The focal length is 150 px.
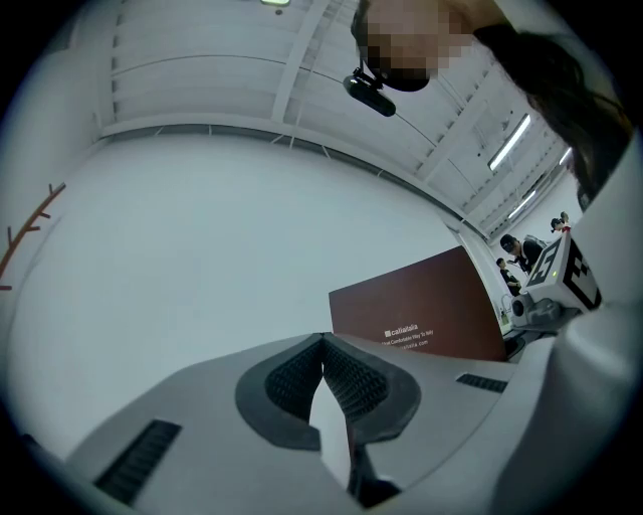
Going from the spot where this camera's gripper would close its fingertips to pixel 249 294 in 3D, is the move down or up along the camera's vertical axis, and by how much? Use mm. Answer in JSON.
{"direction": "down", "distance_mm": 50}

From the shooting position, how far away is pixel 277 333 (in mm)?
374

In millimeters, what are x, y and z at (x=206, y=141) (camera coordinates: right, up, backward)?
(-908, 923, -844)

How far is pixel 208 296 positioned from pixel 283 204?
20.08 inches

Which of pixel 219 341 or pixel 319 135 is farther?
pixel 319 135

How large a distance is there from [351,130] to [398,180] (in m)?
0.866

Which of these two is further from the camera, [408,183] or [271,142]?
[408,183]

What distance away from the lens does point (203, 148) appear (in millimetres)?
766

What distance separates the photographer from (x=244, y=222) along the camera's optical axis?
545 millimetres

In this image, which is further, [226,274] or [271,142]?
[271,142]

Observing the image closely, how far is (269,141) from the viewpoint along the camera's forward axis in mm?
1153

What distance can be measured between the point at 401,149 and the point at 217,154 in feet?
6.281

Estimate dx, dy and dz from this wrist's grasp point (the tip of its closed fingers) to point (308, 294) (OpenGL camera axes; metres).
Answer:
(-0.049, -0.062, -0.366)

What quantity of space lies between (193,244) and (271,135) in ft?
4.364

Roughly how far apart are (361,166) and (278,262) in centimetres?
157.4

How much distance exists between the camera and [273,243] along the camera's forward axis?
0.538 m

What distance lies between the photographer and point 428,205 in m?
1.808

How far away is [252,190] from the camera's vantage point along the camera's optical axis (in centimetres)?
67.3

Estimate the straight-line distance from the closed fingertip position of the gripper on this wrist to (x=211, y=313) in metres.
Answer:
0.385

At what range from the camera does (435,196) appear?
197.0 cm

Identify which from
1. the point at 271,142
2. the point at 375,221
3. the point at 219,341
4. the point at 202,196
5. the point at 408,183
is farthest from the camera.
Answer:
the point at 408,183

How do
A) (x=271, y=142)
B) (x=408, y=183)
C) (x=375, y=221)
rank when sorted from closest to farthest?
1. (x=375, y=221)
2. (x=271, y=142)
3. (x=408, y=183)

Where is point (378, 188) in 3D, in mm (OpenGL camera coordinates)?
(536, 661, -1316)

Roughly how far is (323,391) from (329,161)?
1601 mm

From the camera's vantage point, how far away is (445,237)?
134.4 centimetres

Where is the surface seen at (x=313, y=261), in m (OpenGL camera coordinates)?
(-0.029, -0.011, -0.560)

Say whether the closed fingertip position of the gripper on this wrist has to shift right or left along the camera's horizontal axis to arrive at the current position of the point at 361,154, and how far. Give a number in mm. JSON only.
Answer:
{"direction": "right", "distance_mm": 398}
